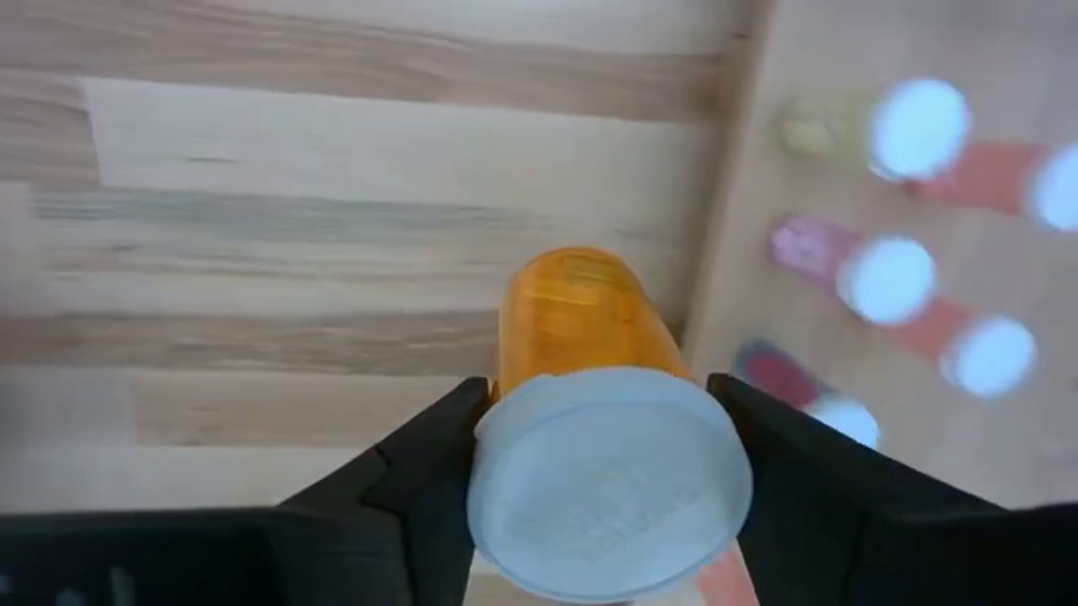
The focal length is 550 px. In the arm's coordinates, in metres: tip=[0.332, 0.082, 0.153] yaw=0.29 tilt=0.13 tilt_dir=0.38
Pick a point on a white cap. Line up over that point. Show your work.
White cap: at (612, 487)
Going straight down, the gripper lands at: (594, 403)
Offset right in the image ~ -0.004 m
Offset up in the image ~ 0.002 m
Image right, in the arm's axes = (cos(yaw), sin(yaw)) = (cos(0.29), sin(0.29)) = (0.958, 0.286)
Image up, in the arm's axes = (-sin(yaw), cos(yaw)) = (-0.286, 0.958)
Move = offset right * image right + offset up * image up = -0.004 * (0.958, 0.286) + 0.002 * (-0.286, 0.958) = (-0.004, 0.001) m
New position = tip + move = (0.332, 0.082) + (-0.004, 0.001) = (0.328, 0.083) m
Length of the move = sqrt((-0.004)**2 + 0.001**2) = 0.004 m
Already lined up (within 0.02 m)? 0.004 < 0.02, so yes
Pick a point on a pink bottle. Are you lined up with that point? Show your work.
Pink bottle: at (1013, 177)
Going straight down, the gripper lands at: (594, 403)
Offset right in the image ~ 0.148 m
Offset up in the image ~ 0.036 m
Image right, in the arm's axes = (cos(yaw), sin(yaw)) = (cos(0.29), sin(0.29)) = (0.958, 0.286)
Image up, in the arm's axes = (-sin(yaw), cos(yaw)) = (-0.286, 0.958)
Move = offset right * image right + offset up * image up = 0.148 * (0.958, 0.286) + 0.036 * (-0.286, 0.958) = (0.131, 0.077) m
New position = tip + move = (0.332, 0.082) + (0.131, 0.077) = (0.463, 0.159) m
Length of the move = sqrt(0.131**2 + 0.077**2) = 0.152 m
Lined up (within 0.02 m)? 0.152 >= 0.02, so no
